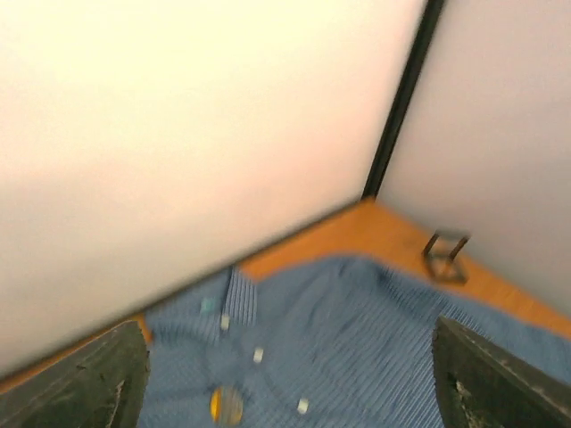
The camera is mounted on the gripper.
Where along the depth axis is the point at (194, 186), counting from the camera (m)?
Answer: 0.520 metres
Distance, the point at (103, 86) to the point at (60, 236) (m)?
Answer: 0.187 metres
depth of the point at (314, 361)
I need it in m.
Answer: 0.509 metres
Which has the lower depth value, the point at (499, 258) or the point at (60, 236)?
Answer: the point at (60, 236)
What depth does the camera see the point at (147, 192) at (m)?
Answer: 0.468 metres
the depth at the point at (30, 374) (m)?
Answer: 0.460 metres
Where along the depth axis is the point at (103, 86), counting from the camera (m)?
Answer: 0.363 metres
